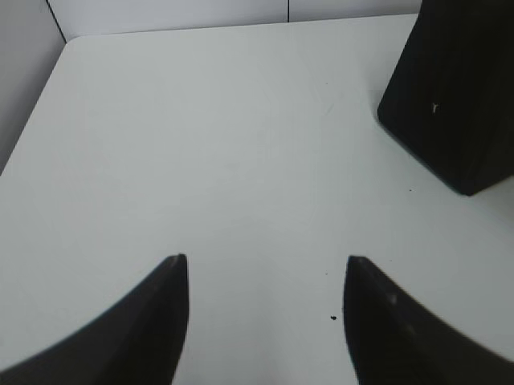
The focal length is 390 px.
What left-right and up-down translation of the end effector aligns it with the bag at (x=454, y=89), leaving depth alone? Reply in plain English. Just 17 cm to the right and 3 cm up.
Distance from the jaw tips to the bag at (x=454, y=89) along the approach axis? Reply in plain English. The bag at (x=454, y=89) is 26 cm ahead.
